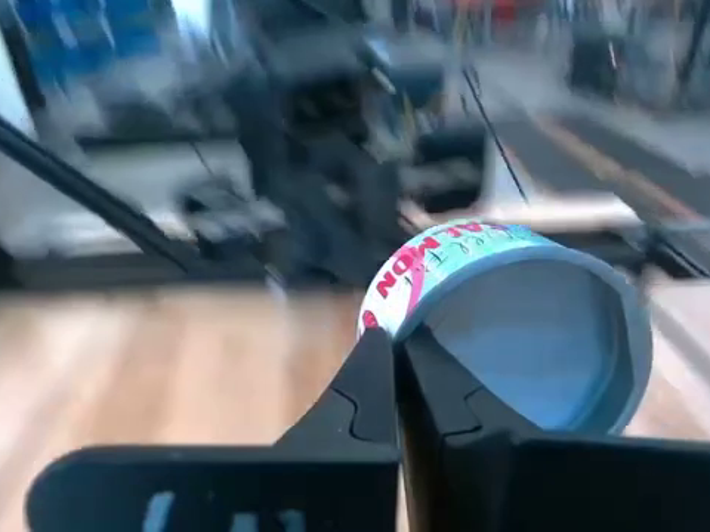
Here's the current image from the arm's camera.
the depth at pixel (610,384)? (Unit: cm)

About 12.9 cm.

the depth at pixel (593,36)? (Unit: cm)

About 364.3 cm.

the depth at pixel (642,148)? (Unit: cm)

About 288.3 cm.

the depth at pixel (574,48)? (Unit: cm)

About 370.1 cm.

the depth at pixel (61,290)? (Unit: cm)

About 53.5 cm.

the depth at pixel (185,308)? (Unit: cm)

About 50.1 cm.

